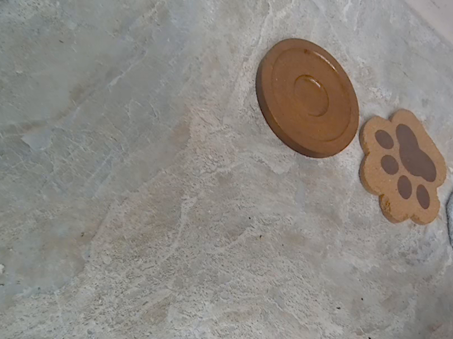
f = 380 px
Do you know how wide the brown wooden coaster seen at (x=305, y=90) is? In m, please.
0.108 m
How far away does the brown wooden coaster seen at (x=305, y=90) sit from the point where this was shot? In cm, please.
35.3 cm
